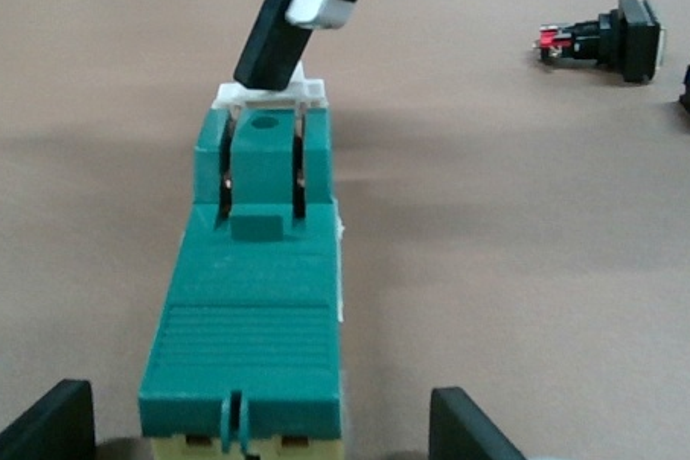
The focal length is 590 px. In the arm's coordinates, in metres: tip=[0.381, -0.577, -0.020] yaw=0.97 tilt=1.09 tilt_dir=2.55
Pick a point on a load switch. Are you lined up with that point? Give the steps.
Load switch: pixel (250, 319)
Going straight down, the gripper lands at: (263, 411)
Error right in the image ~ 0.000 m
Error up in the image ~ -0.006 m (as if seen from straight overhead; perspective puts the point's pixel above the landing spot)
Image right, in the arm's axes = (cos(yaw), sin(yaw)) = (cos(0.97), sin(0.97)) = (0.565, 0.825)
Image up, in the arm's axes = (-sin(yaw), cos(yaw)) = (-0.825, 0.565)
Move = error right * image right + error up * image up = 0.000 * (0.565, 0.825) + (-0.006) * (-0.825, 0.565) = (0.005, -0.003) m
Goal = tip + move = (0.381, -0.577) + (0.005, -0.003) = (0.386, -0.580) m
Length of the move = sqrt(0.005**2 + (-0.003)**2) = 0.006 m
Lined up (within 0.02 m)? 0.006 < 0.02, so yes
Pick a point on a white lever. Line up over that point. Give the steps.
White lever: pixel (270, 93)
Going straight down, the gripper lands at: (263, 411)
Error right in the image ~ 0.002 m
Error up in the image ~ 0.084 m
Image right, in the arm's axes = (cos(yaw), sin(yaw)) = (cos(0.97), sin(0.97)) = (0.565, 0.825)
Image up, in the arm's axes = (-sin(yaw), cos(yaw)) = (-0.825, 0.565)
Move = error right * image right + error up * image up = 0.002 * (0.565, 0.825) + 0.084 * (-0.825, 0.565) = (-0.068, 0.049) m
Goal = tip + move = (0.381, -0.577) + (-0.068, 0.049) = (0.313, -0.528) m
Length of the move = sqrt((-0.068)**2 + 0.049**2) = 0.084 m
Lined up before the move (within 0.02 m)? 0.084 >= 0.02, so no
